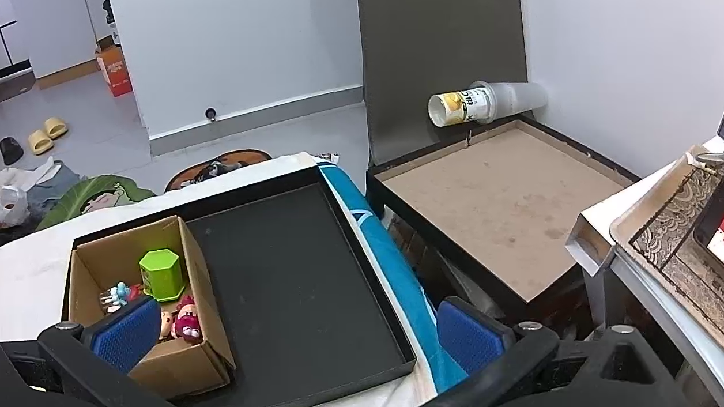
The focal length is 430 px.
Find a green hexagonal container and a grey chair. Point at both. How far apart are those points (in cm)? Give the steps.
Green hexagonal container: pixel (163, 274), depth ≈ 51.3 cm
Grey chair: pixel (441, 46), depth ≈ 77.8 cm
Difference in the image plane ≈ 59.9 cm
Depth difference = 77.8 - 51.3 = 26.5 cm
Total distance = sqrt(difference in the image plane^2 + depth difference^2) = sqrt(59.9^2 + 26.5^2) = 65.5 cm
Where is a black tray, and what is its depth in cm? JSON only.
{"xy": [297, 271], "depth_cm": 56.8}
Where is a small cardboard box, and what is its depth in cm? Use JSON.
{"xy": [175, 369], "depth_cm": 39.1}
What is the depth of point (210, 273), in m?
0.58
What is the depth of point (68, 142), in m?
1.85
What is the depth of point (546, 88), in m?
0.81
